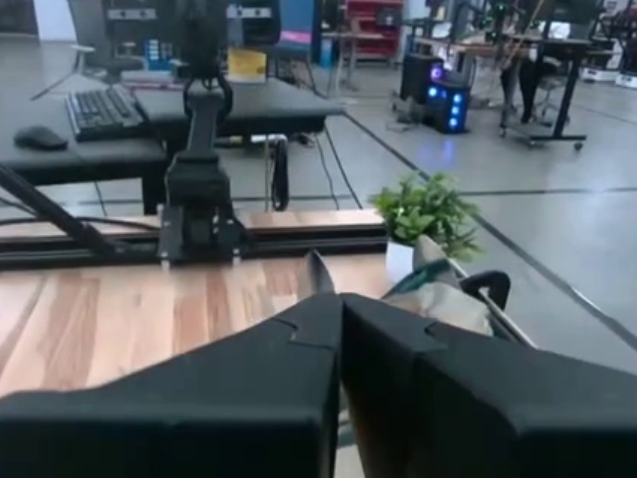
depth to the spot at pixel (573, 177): 3.95 m.
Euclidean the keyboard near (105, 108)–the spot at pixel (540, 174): 3.63 m.
